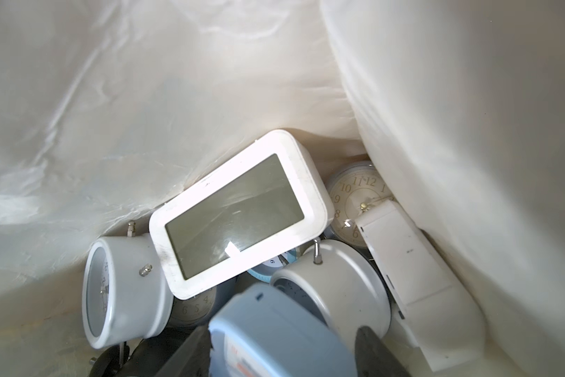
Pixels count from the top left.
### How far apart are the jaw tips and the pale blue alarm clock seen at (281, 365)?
0.009 metres.

